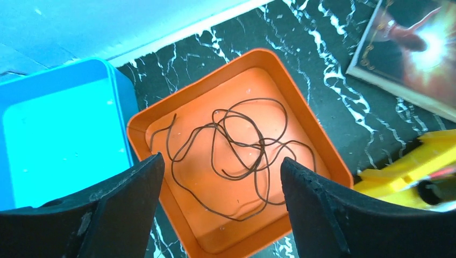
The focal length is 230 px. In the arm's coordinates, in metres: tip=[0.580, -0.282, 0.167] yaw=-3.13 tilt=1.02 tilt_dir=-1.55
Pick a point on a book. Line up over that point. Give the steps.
Book: pixel (404, 58)
Spot straight below the gripper: (225, 161)
Gap right in the picture ≈ 0.227 m
Gap up in the picture ≈ 0.126 m
Picture right, in the arm's axes = (cos(yaw), sin(yaw)) = (cos(-3.13), sin(-3.13)) = (-1.000, -0.012)
Picture up, in the arm's axes = (-sin(yaw), cos(yaw)) = (0.012, -1.000)
Move = gap right × picture right + gap up × picture up = 0.227 × (-1.000, -0.012) + 0.126 × (0.012, -1.000) = (-0.225, -0.129) m
Target = tip + move = (0.580, -0.282) + (-0.225, -0.129) = (0.355, -0.411) m
Length of the move = √((-0.225)² + (-0.129)²) = 0.259 m
Lined up before moving (within 0.02 m)? 0.259 ≥ 0.02, so no
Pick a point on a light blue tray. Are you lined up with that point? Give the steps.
Light blue tray: pixel (69, 106)
Spot straight below the gripper: (225, 161)
Gap right in the picture ≈ -0.210 m
Gap up in the picture ≈ 0.074 m
Picture right, in the arm's axes = (cos(yaw), sin(yaw)) = (cos(-3.13), sin(-3.13)) = (-1.000, -0.012)
Picture up, in the arm's axes = (-sin(yaw), cos(yaw)) = (0.012, -1.000)
Move = gap right × picture right + gap up × picture up = -0.210 × (-1.000, -0.012) + 0.074 × (0.012, -1.000) = (0.211, -0.071) m
Target = tip + move = (0.580, -0.282) + (0.211, -0.071) = (0.791, -0.353) m
Length of the move = √(0.211² + (-0.071)²) = 0.223 m
Lined up (within 0.02 m)? 0.223 ≥ 0.02, so no
